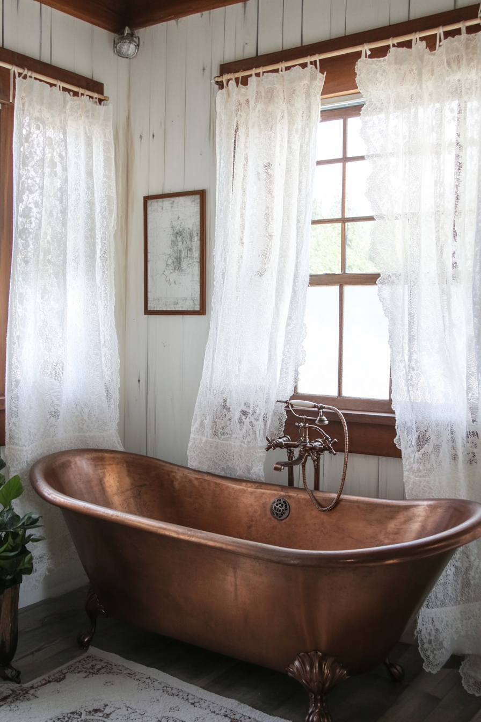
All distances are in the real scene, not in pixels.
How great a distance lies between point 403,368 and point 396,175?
75cm

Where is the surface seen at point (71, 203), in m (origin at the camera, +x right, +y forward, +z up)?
(-0.79, 3.04, 0.74)

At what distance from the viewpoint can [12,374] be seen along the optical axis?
283 cm

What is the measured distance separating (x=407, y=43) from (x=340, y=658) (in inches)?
91.4

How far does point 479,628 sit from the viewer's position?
239cm

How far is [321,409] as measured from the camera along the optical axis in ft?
8.63

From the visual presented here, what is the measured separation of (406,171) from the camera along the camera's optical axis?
2.49 m

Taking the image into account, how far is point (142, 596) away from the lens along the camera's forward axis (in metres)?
2.40

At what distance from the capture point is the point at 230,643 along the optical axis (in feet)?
7.28

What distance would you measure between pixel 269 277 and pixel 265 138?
2.03ft

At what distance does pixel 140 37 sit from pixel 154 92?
13.0 inches

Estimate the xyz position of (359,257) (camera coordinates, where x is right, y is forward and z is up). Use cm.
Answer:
(53, 291, 46)

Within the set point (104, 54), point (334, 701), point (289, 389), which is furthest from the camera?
point (104, 54)

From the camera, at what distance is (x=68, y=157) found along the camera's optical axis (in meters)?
3.03

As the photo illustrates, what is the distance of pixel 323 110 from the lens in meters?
2.97

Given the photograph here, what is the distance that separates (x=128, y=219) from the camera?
3.54 meters

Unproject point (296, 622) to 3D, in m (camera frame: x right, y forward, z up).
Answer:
(0.18, 2.04, -0.82)

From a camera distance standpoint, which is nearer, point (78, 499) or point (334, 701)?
point (334, 701)

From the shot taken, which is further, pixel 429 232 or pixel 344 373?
pixel 344 373

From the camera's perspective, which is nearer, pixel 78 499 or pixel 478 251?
pixel 478 251

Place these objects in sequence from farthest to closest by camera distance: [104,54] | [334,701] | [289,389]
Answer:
[104,54], [289,389], [334,701]

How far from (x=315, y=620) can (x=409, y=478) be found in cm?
72

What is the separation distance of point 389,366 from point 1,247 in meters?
1.83
